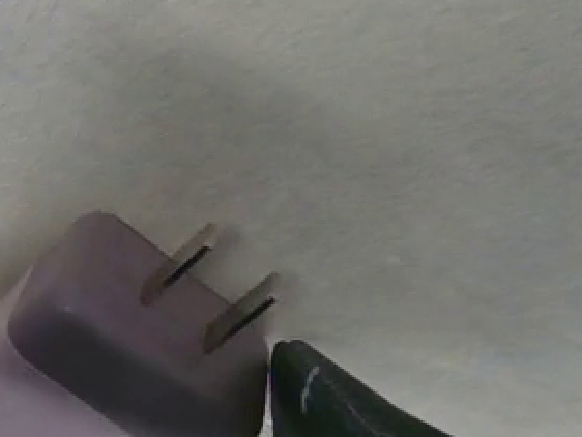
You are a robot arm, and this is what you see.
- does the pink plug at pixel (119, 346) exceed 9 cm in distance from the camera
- yes
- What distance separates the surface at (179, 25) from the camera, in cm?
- approx. 13.1 cm
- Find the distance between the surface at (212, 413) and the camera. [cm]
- approx. 14.2 cm
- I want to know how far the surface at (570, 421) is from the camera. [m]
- approx. 0.166 m
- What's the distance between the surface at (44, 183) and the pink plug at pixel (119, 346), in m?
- approx. 0.030 m
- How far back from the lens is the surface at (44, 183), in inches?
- approx. 5.7 in
